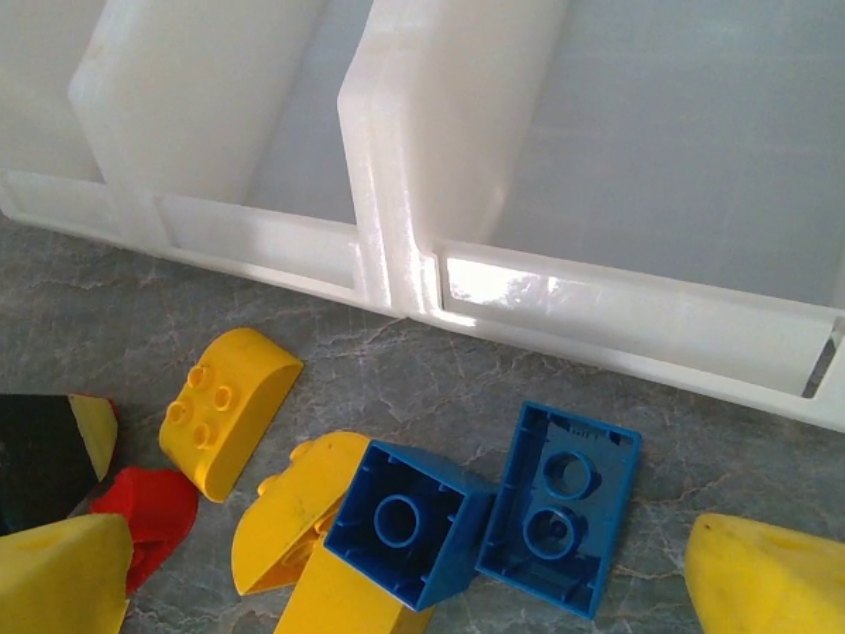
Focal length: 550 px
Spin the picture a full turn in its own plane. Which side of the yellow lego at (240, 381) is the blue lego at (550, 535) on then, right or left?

right

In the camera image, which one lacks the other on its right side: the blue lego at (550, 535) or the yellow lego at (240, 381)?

the blue lego

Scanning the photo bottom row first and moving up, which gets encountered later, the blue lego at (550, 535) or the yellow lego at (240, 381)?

the yellow lego

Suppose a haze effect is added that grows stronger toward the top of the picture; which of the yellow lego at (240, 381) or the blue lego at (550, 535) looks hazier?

the yellow lego

